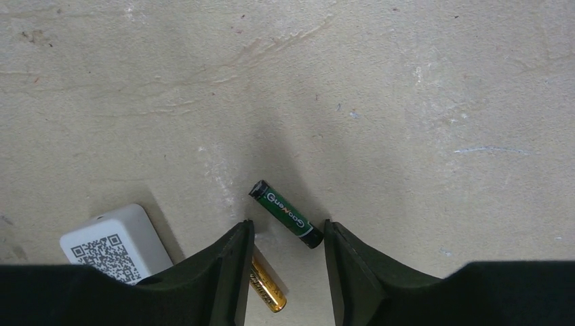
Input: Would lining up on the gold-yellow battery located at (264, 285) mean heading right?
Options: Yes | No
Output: No
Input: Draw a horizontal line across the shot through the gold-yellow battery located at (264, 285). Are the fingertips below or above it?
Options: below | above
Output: above
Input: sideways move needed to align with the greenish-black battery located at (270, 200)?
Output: left by 0.9 cm
